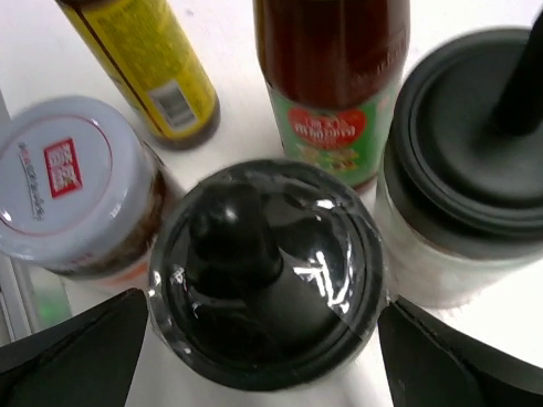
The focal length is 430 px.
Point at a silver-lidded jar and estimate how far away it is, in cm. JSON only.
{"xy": [63, 185], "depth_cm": 13.9}
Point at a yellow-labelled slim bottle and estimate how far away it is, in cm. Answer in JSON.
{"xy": [141, 53], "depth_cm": 17.5}
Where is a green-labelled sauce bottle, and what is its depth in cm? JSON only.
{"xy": [329, 59], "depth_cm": 12.6}
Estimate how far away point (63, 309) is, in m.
0.242
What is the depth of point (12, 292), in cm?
25.0
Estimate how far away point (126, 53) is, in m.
0.173
